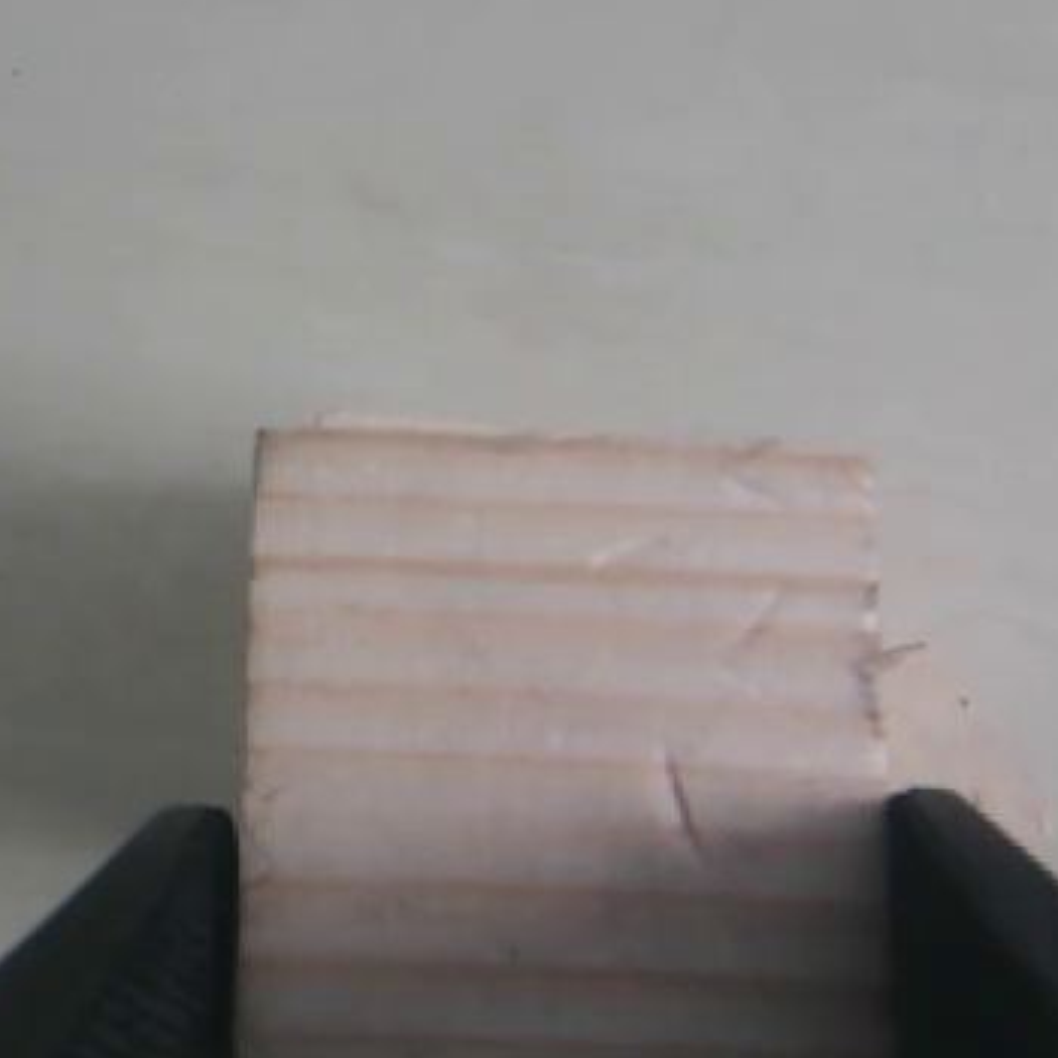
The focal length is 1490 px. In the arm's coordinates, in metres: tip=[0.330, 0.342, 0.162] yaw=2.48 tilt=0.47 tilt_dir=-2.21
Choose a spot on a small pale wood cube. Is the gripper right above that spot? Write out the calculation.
Small pale wood cube: at (566, 784)
Where the gripper would land: (558, 917)
Offset right in the picture ≈ 0.000 m
Offset up in the picture ≈ 0.011 m
Picture right, in the arm's axes = (cos(yaw), sin(yaw)) = (cos(2.48), sin(2.48)) = (-0.789, 0.614)
Picture up, in the arm's axes = (-sin(yaw), cos(yaw)) = (-0.614, -0.789)
Move = offset right × picture right + offset up × picture up = 0.000 × (-0.789, 0.614) + 0.011 × (-0.614, -0.789) = (-0.007, -0.009) m
New position = tip + move = (0.330, 0.342) + (-0.007, -0.009) = (0.323, 0.333) m
Distance to move = √((-0.007)² + (-0.009)²) = 0.011 m
Lined up (within 0.02 m)? 0.011 < 0.02, so yes
